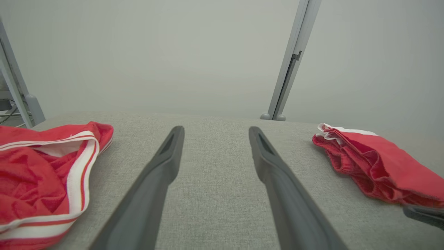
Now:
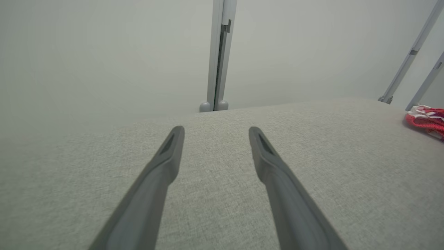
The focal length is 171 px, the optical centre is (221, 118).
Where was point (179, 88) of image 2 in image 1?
[248, 98]
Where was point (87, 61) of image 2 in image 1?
[192, 71]
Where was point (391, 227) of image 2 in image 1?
[396, 208]
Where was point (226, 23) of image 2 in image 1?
[297, 53]
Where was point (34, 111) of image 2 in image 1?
[150, 99]
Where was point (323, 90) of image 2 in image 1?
[383, 120]
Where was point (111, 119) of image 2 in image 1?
[195, 114]
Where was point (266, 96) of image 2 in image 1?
[322, 117]
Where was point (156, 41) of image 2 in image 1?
[240, 63]
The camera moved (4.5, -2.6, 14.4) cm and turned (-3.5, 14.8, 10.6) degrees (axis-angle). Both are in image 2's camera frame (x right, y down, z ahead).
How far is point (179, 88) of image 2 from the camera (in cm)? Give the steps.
In image 1: (248, 98)
Lens distortion: small
With the camera's turn undone = (248, 98) rotated by (3.5, -14.8, -10.6) degrees = (199, 87)
Parallax in x = 199 - 179 = 20 px
Pixels from centre = 199 - 221 = -22 px
Depth = (focal length × move right - pixels from centre × move ahead) / parallax = (171 × 4.5 - (-22) × 14.4) / 20 = (769.5 - (-316.8)) / 20 = 1086.3 / 20 = 54.3 cm
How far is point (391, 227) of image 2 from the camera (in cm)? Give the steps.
In image 1: (396, 208)
Lens distortion: too large to triangulate
Estimated depth ≈ 13.7 cm
